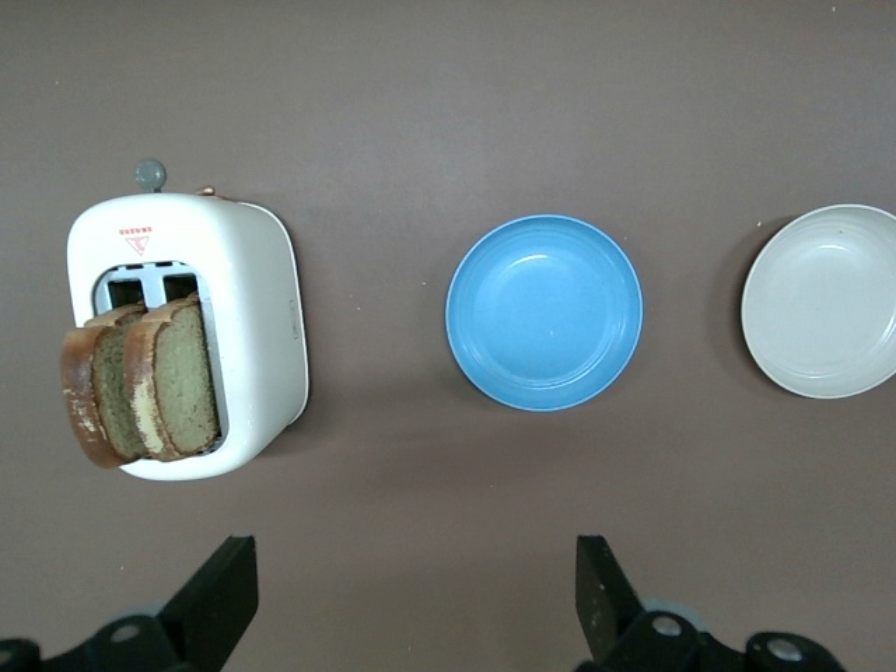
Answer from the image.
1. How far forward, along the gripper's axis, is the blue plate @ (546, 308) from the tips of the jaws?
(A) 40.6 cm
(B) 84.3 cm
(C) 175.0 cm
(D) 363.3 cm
(A) 40.6 cm
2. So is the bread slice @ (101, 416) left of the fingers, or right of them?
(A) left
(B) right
(A) left
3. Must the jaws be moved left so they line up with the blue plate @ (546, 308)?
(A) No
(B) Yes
(A) No
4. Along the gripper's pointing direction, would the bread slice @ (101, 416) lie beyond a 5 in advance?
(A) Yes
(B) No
(A) Yes
